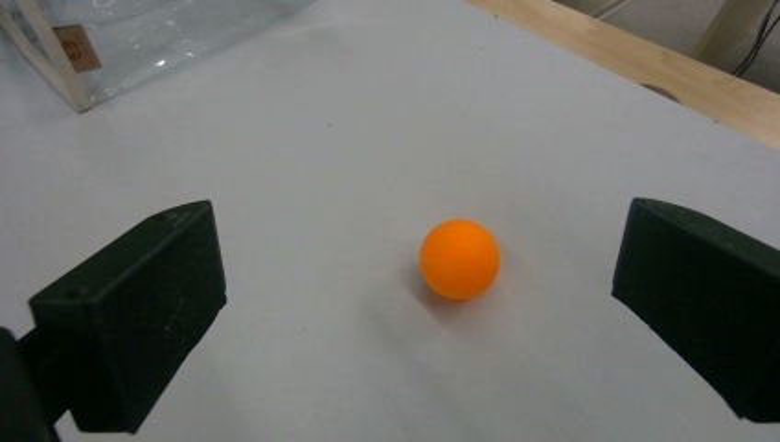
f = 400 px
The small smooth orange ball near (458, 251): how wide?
3.8 cm.
